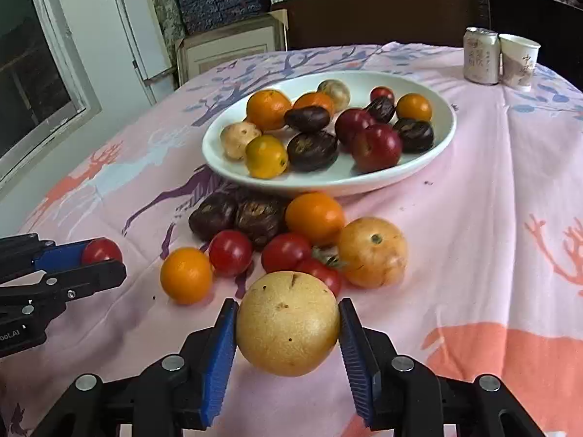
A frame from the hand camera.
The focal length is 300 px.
1. What's the minimum gripper opening that fits around the tomato seen at (231, 247)? I need it in cm.
2.9
2. From the camera, how far is the tomato seen at (231, 247)? I need it in cm.
19.0
3. Do you know how wide the round yellow pear is? I need it in cm.
3.8
4. Say which is nearer to the lens: the white plate or the round yellow pear.
round yellow pear
